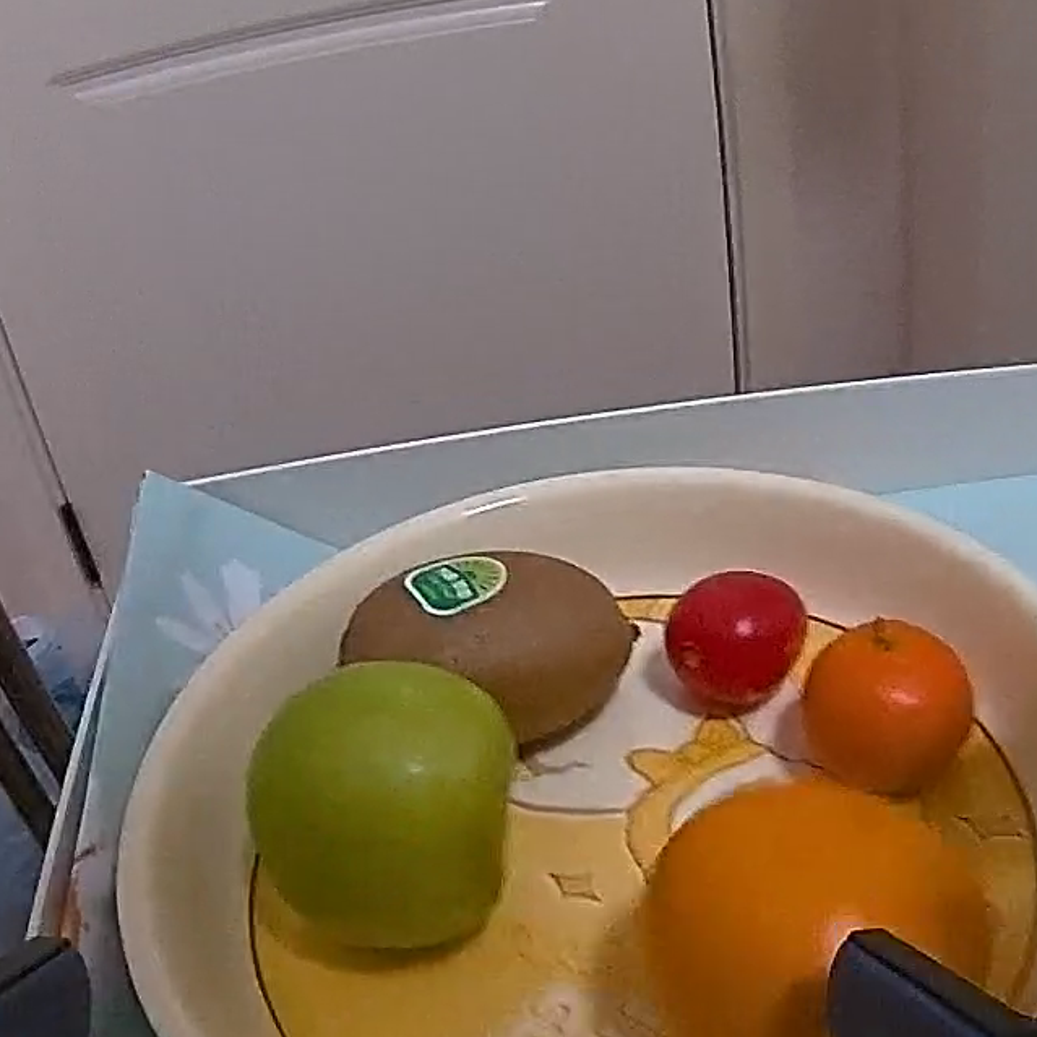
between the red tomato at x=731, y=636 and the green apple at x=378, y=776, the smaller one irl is the red tomato.
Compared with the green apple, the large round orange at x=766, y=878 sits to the right in the photo.
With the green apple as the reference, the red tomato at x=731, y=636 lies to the right in the picture.
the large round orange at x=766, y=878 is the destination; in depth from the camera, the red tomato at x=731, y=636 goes closer
